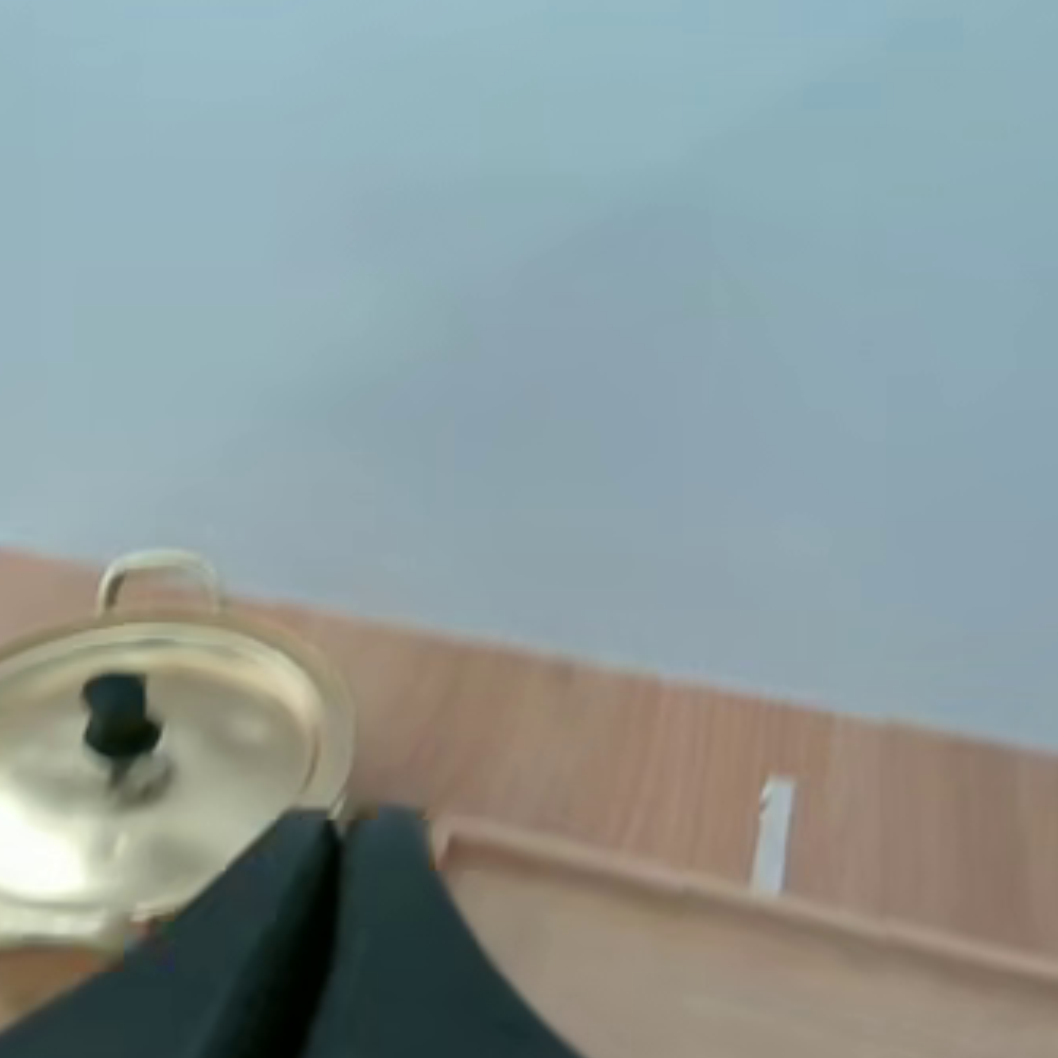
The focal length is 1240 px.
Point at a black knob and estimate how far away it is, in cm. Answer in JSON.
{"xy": [122, 729], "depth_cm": 42.9}
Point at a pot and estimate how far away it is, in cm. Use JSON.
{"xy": [74, 786], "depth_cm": 42.4}
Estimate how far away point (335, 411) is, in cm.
58.5
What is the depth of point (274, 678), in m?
0.484
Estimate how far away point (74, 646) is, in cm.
49.7
